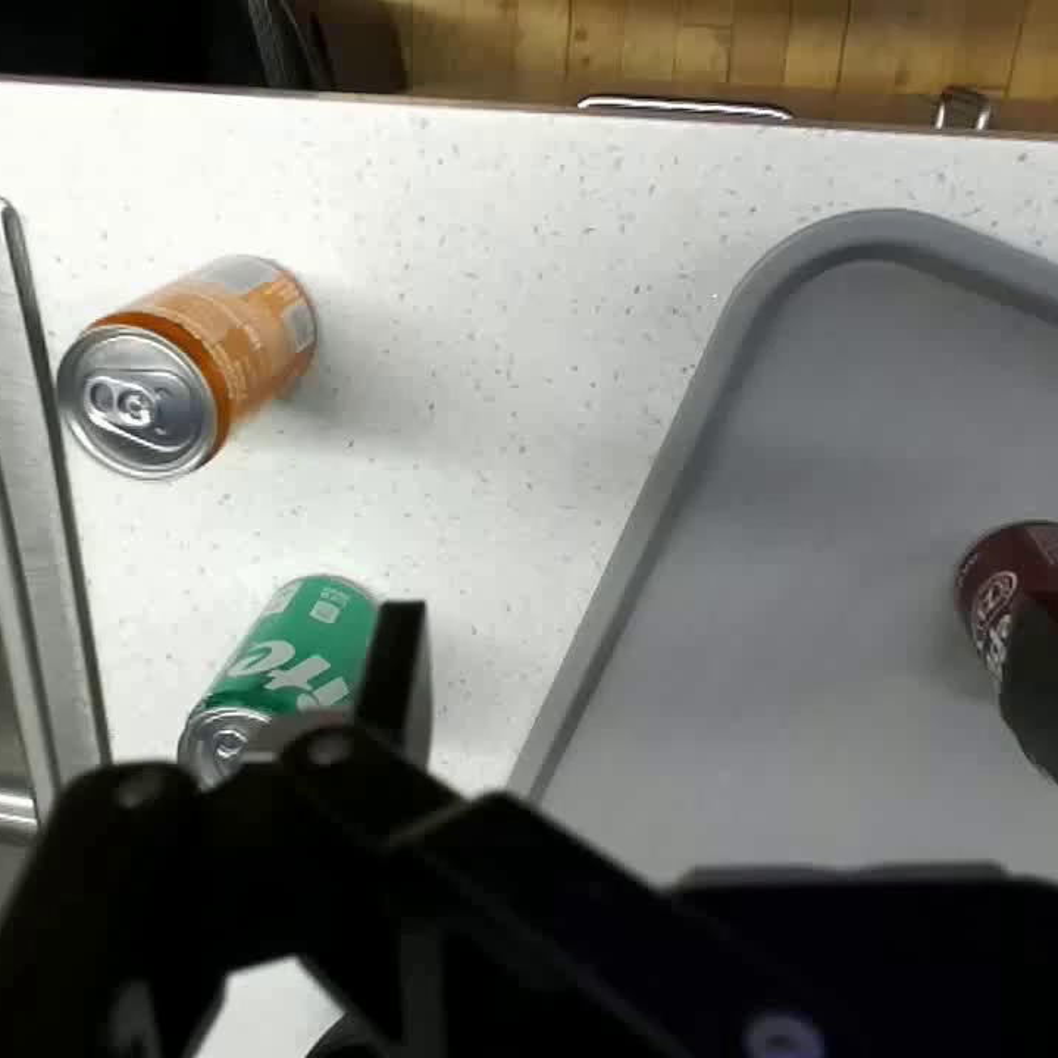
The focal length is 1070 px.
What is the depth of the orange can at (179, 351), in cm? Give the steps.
Real size ≈ 5.0 cm
Endpoints: (135, 301), (242, 422)
Size in pixels = √((242 - 135)² + (422 - 301)²) = 162 px
Distance = focal length · real size / size in pixels = 1070 · 5.0 / 162 = 33.0 cm
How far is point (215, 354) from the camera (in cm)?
34.8
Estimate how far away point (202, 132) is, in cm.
40.8
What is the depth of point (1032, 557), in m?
0.40
